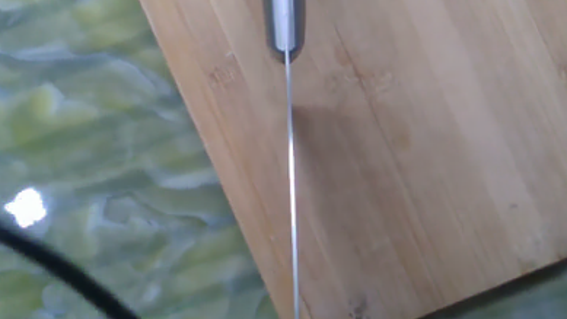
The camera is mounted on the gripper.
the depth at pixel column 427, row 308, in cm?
Approximately 37.1 centimetres
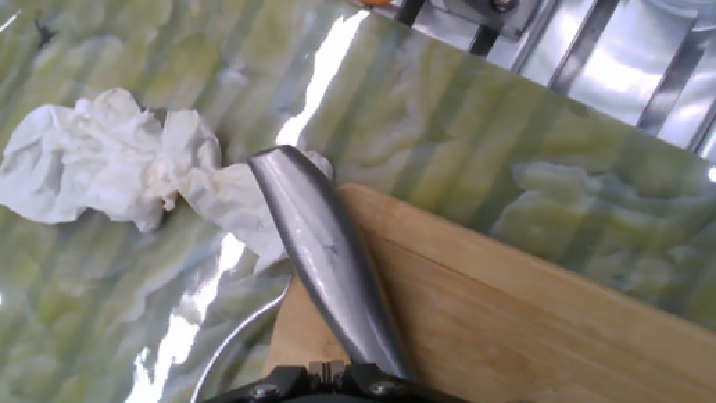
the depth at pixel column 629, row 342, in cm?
Approximately 24.5 centimetres
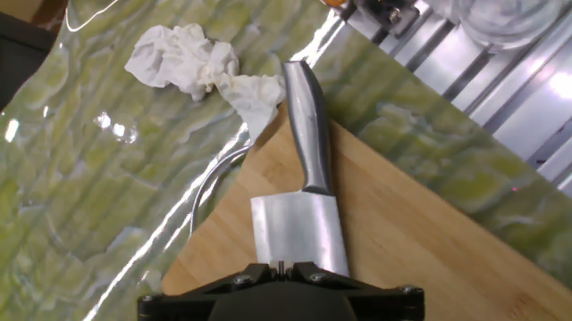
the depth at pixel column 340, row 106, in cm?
Approximately 36.3 centimetres
